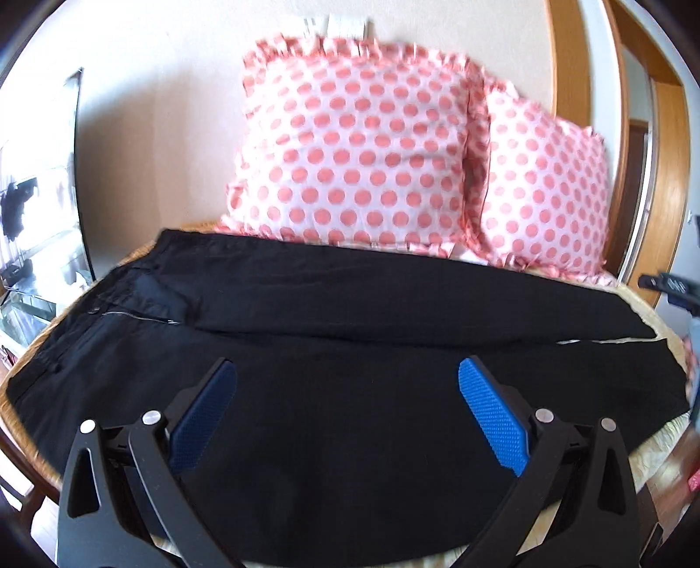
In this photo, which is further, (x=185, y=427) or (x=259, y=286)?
(x=259, y=286)

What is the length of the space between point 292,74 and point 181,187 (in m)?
0.384

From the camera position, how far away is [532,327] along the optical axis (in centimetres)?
25.8

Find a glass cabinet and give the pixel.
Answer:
[40, 245]

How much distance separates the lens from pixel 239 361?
19.7cm

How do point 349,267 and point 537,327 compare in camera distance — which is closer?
point 537,327

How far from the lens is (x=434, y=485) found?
12.4 centimetres

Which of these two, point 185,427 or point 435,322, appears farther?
point 435,322

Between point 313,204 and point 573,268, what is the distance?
0.574 metres

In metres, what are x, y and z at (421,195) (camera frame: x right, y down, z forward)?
(0.125, -0.156, 0.439)

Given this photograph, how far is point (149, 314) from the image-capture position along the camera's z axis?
23.5 centimetres

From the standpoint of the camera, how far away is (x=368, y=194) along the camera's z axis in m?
0.434

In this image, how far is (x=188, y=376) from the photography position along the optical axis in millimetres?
179

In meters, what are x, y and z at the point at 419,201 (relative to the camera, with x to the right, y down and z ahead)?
(0.121, -0.145, 0.440)

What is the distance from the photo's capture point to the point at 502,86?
418 millimetres

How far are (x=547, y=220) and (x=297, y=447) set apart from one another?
1.833ft

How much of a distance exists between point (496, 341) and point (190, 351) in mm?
290

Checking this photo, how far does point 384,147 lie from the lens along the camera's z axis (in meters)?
0.417
